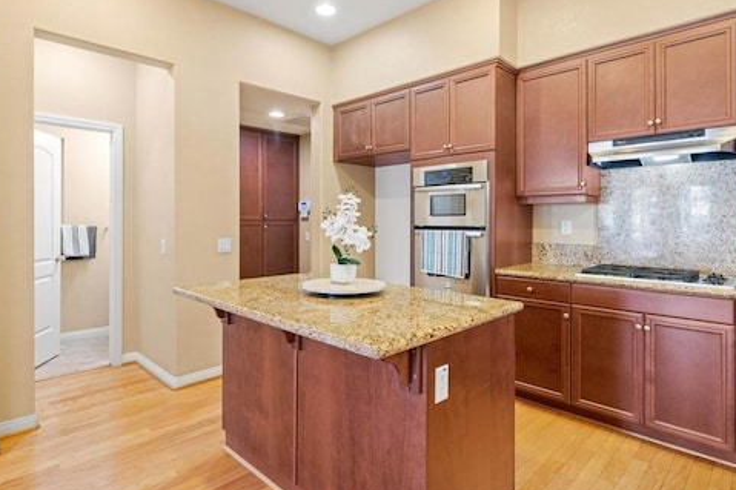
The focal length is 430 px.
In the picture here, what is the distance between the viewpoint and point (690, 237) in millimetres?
2912

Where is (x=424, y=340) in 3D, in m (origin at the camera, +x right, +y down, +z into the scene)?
(0.18, 0.29, 1.37)

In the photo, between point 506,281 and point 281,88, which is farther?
point 281,88

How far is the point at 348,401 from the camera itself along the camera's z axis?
174 cm

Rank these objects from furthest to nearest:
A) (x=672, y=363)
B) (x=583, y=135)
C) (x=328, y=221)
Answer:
(x=583, y=135) > (x=672, y=363) > (x=328, y=221)

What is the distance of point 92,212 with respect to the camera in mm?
4658

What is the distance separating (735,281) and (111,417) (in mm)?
3938

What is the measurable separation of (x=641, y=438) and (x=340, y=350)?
2.08 m

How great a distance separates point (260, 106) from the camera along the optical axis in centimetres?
458

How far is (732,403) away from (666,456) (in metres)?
0.45

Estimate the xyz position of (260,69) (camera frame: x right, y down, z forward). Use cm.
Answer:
(-97, -158, 377)

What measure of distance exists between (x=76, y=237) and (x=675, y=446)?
537 cm

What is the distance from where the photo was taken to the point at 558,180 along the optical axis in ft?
10.5

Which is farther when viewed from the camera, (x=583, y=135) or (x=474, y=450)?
(x=583, y=135)

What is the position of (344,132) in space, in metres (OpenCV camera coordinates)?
(-0.24, -1.14, 4.28)

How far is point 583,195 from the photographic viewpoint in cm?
312

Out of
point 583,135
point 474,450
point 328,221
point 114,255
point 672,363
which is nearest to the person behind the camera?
point 474,450

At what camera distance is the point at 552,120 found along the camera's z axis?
3.21 m

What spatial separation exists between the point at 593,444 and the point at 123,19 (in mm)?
4171

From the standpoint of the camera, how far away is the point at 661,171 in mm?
2995

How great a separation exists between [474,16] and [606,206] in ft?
5.75

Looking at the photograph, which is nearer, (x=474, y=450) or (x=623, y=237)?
(x=474, y=450)

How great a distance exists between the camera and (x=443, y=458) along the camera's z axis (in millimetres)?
1573
